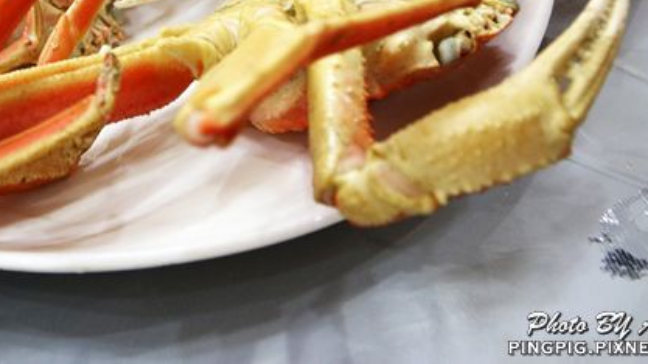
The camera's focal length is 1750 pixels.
<question>How far from the camera would you say the white oval plate @ (142, 156) is (cm)? Format: JSON</question>
<answer>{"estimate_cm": 63.5}</answer>
<question>What's the minimum gripper opening that fits around the crab claw @ (491, 122) (cm)? Format: JSON</question>
<answer>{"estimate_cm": 2.9}</answer>
<question>Compute the real length of the crab claw @ (491, 122). Use cm. Format: JSON</question>
<answer>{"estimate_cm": 10.7}</answer>
